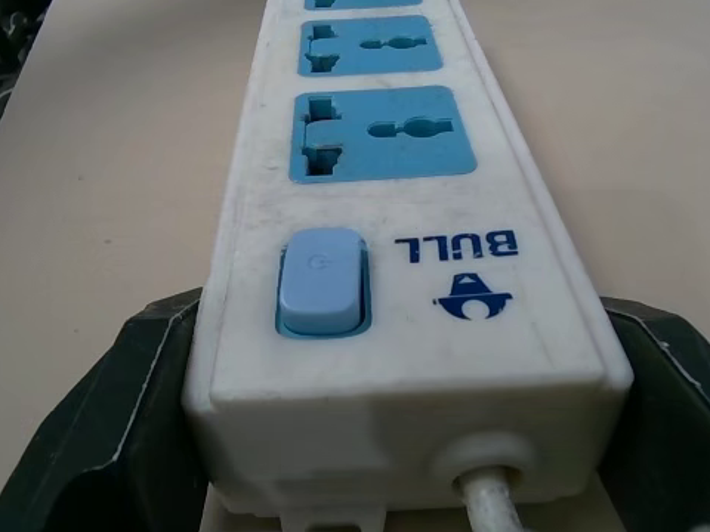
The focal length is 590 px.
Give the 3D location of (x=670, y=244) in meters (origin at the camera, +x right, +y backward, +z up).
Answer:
(0.074, -0.137, 0.005)

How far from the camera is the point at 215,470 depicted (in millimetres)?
77

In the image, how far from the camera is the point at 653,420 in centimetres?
7.0

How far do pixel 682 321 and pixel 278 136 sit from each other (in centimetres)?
7.4

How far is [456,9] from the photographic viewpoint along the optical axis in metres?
0.155

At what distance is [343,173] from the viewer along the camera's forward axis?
101mm

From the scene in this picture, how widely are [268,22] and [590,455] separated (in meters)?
0.129

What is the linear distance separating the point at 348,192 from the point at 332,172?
0.016 meters

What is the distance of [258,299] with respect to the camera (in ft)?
0.264

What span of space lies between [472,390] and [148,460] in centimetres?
3.7

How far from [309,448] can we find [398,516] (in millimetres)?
28

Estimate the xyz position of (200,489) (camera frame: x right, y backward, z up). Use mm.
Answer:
(-20, -76, -29)

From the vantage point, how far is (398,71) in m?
0.130

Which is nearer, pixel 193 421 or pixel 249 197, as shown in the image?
pixel 193 421

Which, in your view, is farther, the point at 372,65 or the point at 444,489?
the point at 372,65

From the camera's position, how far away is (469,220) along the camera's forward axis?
9.0 cm

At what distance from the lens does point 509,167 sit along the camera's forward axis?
3.96 inches

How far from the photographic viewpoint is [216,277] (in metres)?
0.085

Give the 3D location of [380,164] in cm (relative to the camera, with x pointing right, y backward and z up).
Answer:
(0.4, -10.3, 1.8)

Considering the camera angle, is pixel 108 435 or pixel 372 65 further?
pixel 372 65
